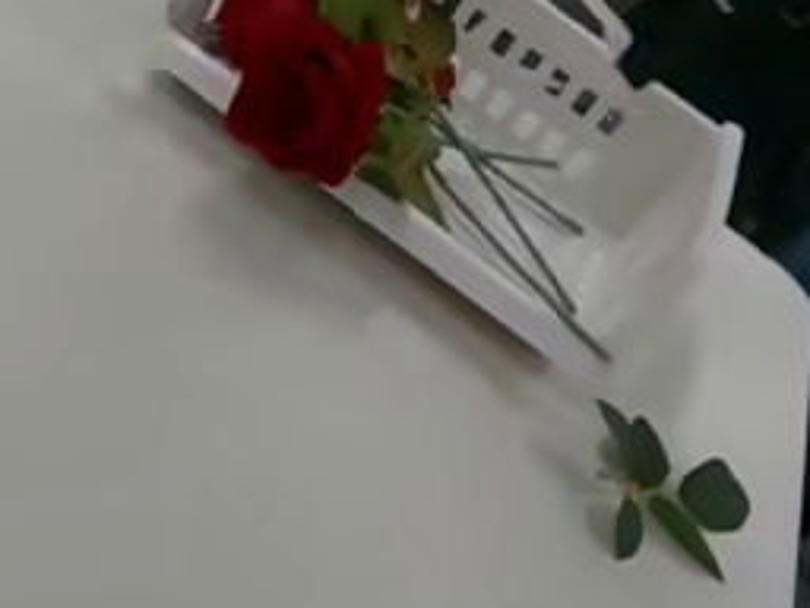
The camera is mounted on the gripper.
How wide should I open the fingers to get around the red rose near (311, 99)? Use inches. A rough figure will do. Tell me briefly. The red rose near (311, 99): about 3 inches.
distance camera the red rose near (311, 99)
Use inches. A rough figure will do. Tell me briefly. Looks like 27 inches.
